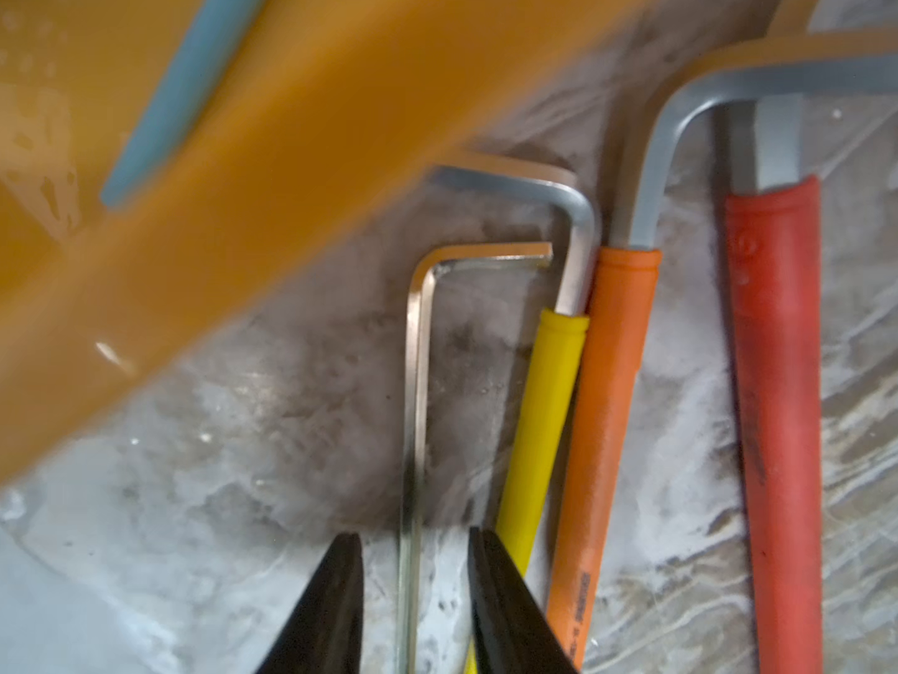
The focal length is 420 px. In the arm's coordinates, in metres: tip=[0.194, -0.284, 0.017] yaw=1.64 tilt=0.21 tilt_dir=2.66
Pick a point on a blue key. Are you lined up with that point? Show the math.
Blue key: at (196, 76)
Where the gripper would land: (416, 525)
Offset right in the picture ≈ -0.037 m
Offset up in the picture ≈ 0.091 m
Picture right, in the arm's axes = (cos(yaw), sin(yaw)) = (cos(1.64), sin(1.64)) = (-0.069, 0.998)
Picture up, in the arm's axes = (-sin(yaw), cos(yaw)) = (-0.998, -0.069)
Move = offset right * picture right + offset up * picture up = -0.037 * (-0.069, 0.998) + 0.091 * (-0.998, -0.069) = (-0.088, -0.043) m
New position = tip + move = (0.194, -0.284) + (-0.088, -0.043) = (0.106, -0.327) m
Length of the move = sqrt((-0.088)^2 + (-0.043)^2) = 0.098 m
Lined up (within 0.02 m)? 0.098 >= 0.02, so no
